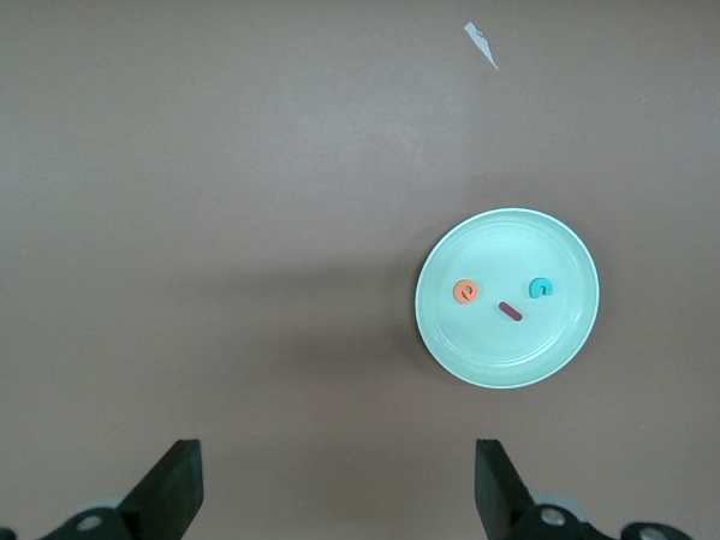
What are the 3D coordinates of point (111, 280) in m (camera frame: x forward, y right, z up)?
(0.512, -0.272, -0.012)

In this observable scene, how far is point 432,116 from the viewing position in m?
0.484

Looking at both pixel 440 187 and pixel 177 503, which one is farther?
pixel 440 187

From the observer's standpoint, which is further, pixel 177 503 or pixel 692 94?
pixel 692 94

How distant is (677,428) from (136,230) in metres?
0.662

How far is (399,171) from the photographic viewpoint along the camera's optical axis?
0.493 m

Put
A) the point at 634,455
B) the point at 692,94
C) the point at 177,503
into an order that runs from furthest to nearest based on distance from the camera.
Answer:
the point at 634,455, the point at 692,94, the point at 177,503

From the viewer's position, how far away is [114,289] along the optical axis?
514 mm

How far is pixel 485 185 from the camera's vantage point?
49.6cm

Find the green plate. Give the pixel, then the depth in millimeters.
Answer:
[509, 356], 519 millimeters

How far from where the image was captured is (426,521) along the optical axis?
560 millimetres

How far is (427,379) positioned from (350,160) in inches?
10.18

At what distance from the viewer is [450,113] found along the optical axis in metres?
0.483

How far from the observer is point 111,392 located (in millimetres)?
533

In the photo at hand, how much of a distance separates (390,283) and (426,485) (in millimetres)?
251

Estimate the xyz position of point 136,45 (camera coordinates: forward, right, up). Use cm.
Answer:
(47.2, -22.6, 22.7)

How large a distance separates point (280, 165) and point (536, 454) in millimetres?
445

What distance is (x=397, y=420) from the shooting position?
53.9 centimetres
